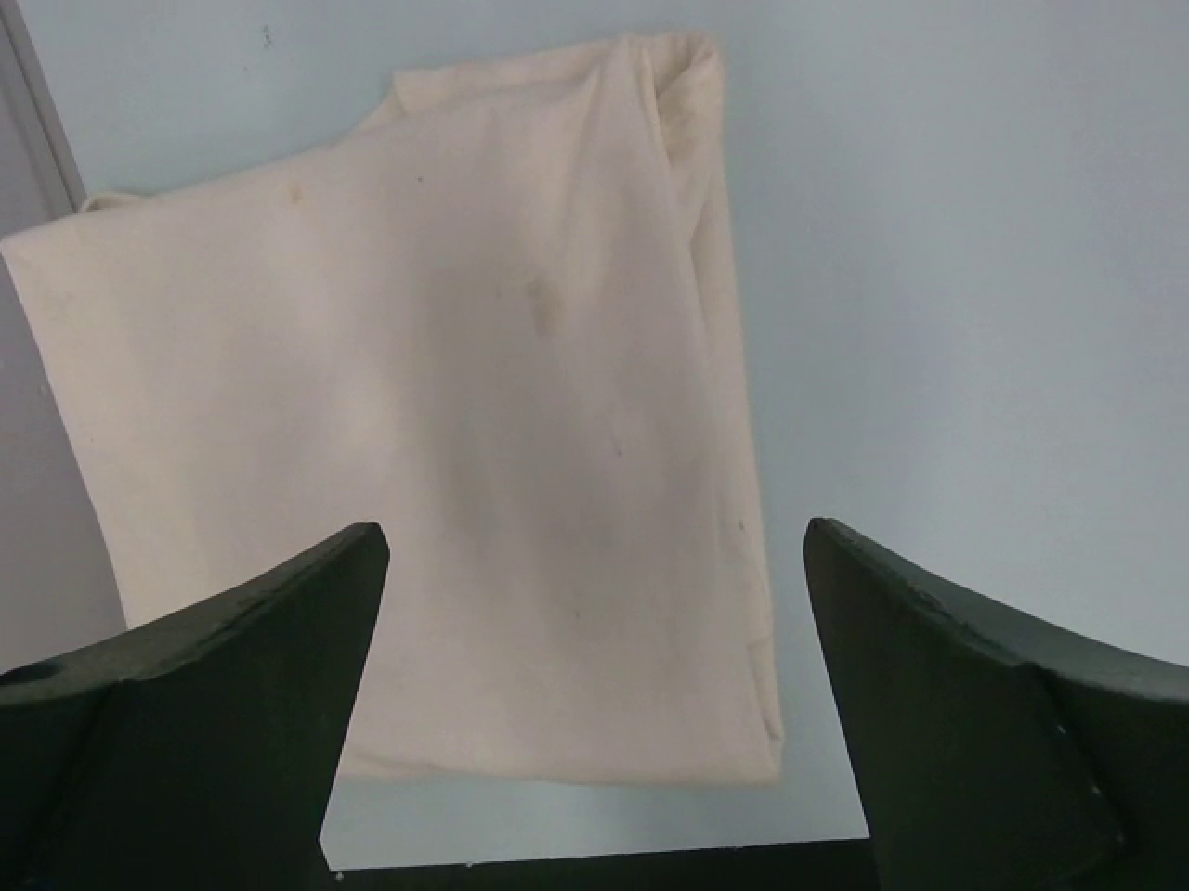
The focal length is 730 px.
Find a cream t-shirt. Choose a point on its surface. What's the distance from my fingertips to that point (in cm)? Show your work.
Where the fingertips would meet: pixel (591, 537), depth: about 14.9 cm
Cream t-shirt: pixel (465, 409), depth: about 24.1 cm
Ahead = object depth - fingertip depth = 24.1 - 14.9 = 9.2 cm
Right of the fingertips: about -4.3 cm
Down from the fingertips: about -3.2 cm
Distance = sqrt(ahead^2 + right^2 + down^2) = sqrt(9.2^2 + (-4.3)^2 + (-3.2)^2) = 10.6 cm
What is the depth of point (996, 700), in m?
0.078
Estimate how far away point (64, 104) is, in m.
0.287
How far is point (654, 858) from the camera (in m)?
0.271
